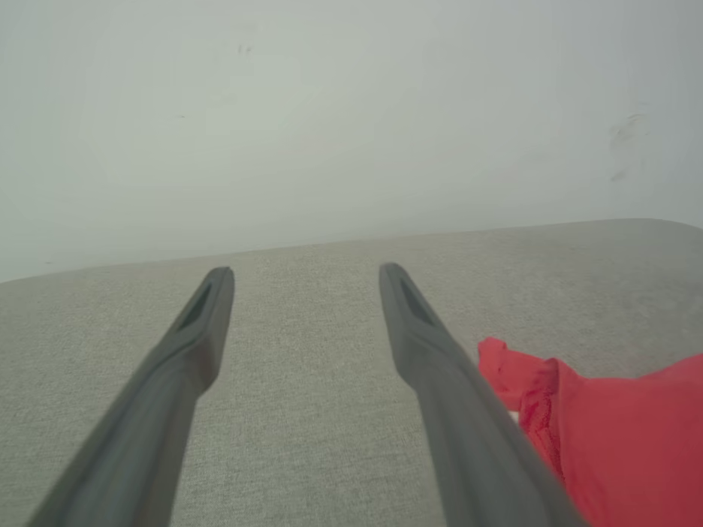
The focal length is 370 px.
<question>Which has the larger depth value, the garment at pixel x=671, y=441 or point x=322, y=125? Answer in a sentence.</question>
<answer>Between the garment at pixel x=671, y=441 and point x=322, y=125, the one lying at greater depth is point x=322, y=125.</answer>
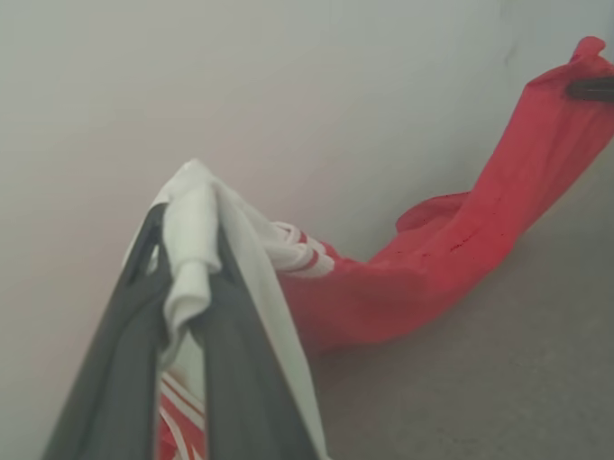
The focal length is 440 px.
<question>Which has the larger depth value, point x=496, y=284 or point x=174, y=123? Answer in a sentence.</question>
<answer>Between point x=496, y=284 and point x=174, y=123, the one lying at greater depth is point x=496, y=284.</answer>
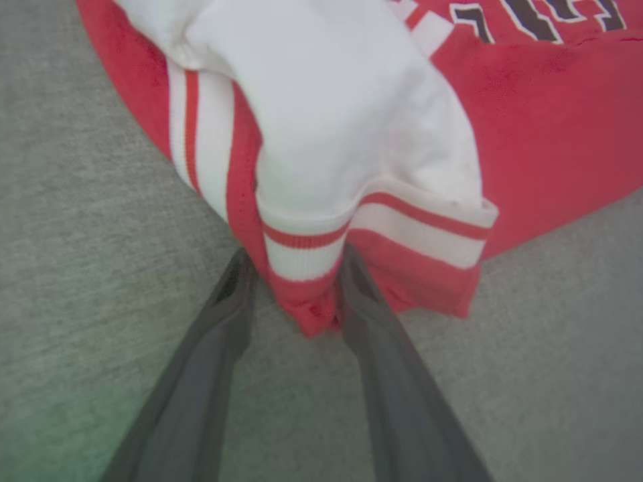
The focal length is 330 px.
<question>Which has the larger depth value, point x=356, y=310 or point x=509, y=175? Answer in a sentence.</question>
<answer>Between point x=356, y=310 and point x=509, y=175, the one lying at greater depth is point x=509, y=175.</answer>
